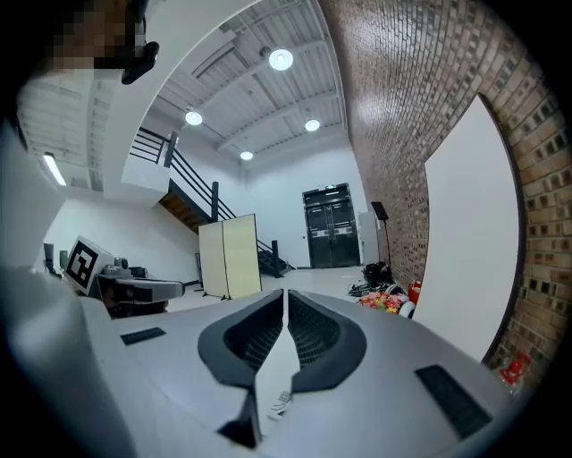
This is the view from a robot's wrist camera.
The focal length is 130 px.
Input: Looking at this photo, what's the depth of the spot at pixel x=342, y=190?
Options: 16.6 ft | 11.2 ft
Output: 16.6 ft
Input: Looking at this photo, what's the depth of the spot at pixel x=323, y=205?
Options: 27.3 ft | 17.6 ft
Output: 17.6 ft
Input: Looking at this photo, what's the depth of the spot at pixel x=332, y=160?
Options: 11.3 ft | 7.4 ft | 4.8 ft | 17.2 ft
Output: 17.2 ft
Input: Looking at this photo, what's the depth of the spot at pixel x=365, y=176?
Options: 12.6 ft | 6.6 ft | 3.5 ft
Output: 12.6 ft
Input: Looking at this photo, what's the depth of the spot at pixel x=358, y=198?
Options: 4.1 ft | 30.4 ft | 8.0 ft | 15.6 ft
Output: 15.6 ft
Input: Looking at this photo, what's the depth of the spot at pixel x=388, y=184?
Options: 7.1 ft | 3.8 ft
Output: 7.1 ft
